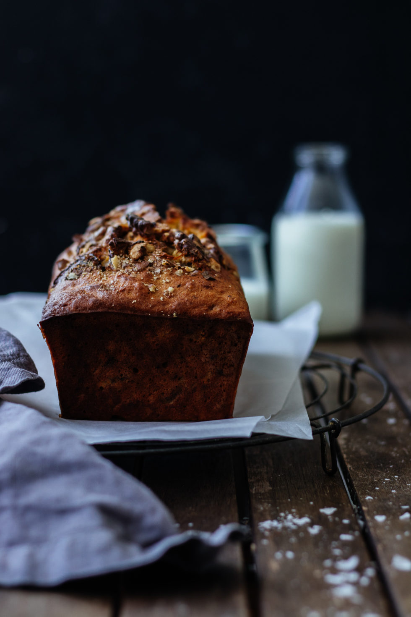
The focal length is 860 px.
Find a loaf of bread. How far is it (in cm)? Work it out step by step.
Pixel: (146, 320)
Edges: (132, 203), (157, 419)
Span in pixels = sqrt((157 - 132)^2 + (419 - 203)^2) = 217 px
Actual span ≈ 10.4 cm
Depth = focal length * actual span / span in pixels = 860 * 10.4 / 217 = 41.2 cm
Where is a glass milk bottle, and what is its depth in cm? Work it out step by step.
Pixel: (319, 241)
Edges: (315, 145), (323, 334)
Span in pixels = sqrt((323 - 315)^2 + (334 - 145)^2) = 189 px
Actual span ≈ 14.7 cm
Depth = focal length * actual span / span in pixels = 860 * 14.7 / 189 = 66.9 cm
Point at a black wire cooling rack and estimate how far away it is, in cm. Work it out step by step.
Pixel: (313, 405)
Edges: (104, 455), (387, 383)
Span in pixels = sqrt((387 - 104)^2 + (455 - 383)^2) = 292 px
Actual span ≈ 15.7 cm
Depth = focal length * actual span / span in pixels = 860 * 15.7 / 292 = 46.2 cm
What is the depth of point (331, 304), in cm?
66.8
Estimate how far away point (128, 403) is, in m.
0.41
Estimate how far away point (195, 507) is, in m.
0.37
